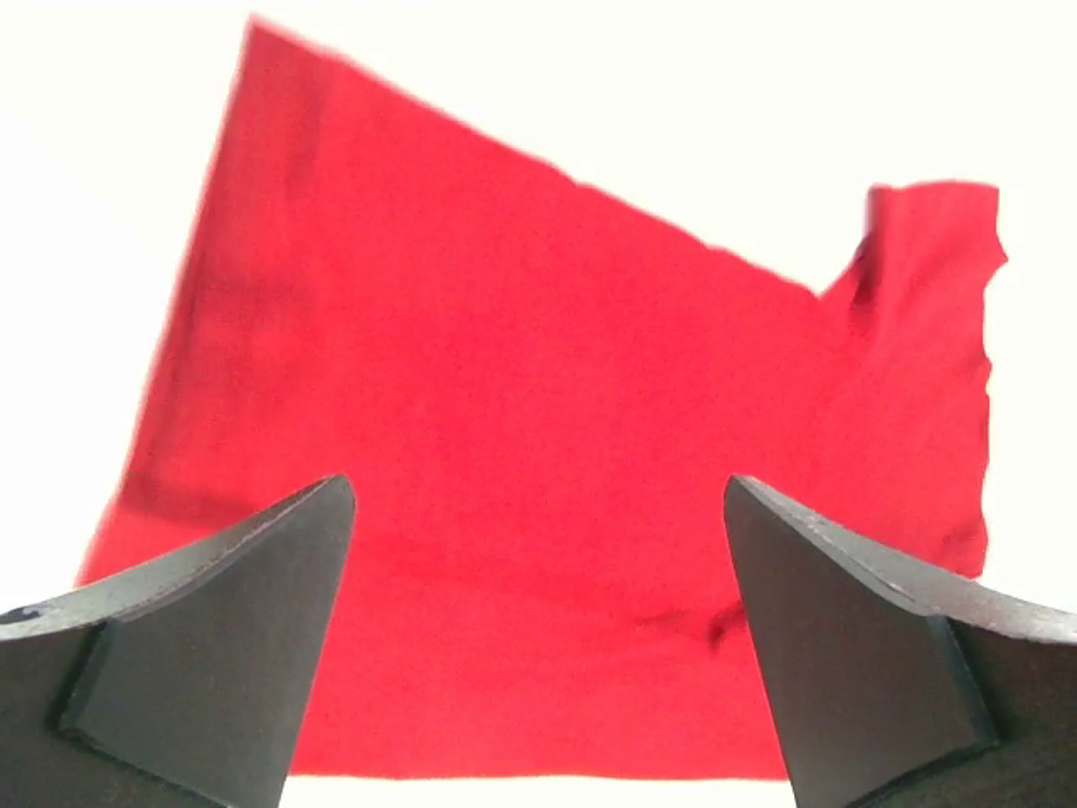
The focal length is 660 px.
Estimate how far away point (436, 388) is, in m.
0.35
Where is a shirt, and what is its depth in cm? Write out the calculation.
Pixel: (539, 423)
Edges: (485, 774), (614, 199)
Span in the image = √((614 − 485)² + (774 − 199)²) = 589 px
True span ≈ 34.1 cm
Distance = focal length × true span / span in the image = 660 × 34.1 / 589 = 38.2 cm
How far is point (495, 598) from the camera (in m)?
0.37
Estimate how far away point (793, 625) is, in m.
0.11
